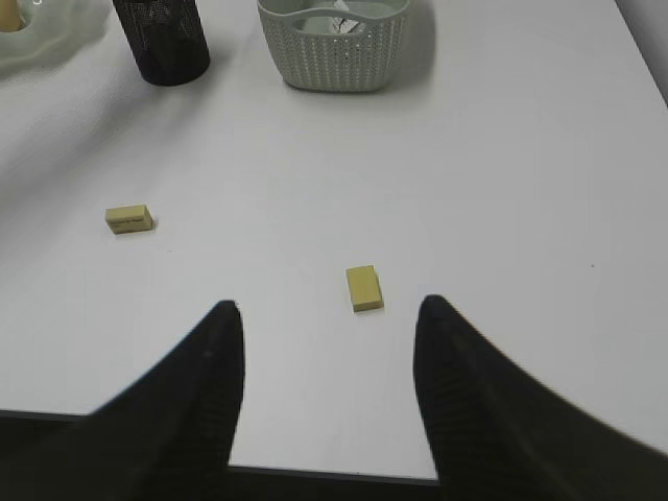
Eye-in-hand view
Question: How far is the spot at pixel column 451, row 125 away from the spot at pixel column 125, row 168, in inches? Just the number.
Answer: 12.1

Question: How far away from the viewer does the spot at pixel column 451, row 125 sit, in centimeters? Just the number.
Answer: 48.8

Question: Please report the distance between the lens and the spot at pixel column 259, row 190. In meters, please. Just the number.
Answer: 0.450

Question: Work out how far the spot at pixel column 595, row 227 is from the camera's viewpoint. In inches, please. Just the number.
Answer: 16.0

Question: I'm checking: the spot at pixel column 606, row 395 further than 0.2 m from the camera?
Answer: yes

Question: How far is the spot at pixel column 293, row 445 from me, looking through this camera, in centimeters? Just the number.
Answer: 31.9

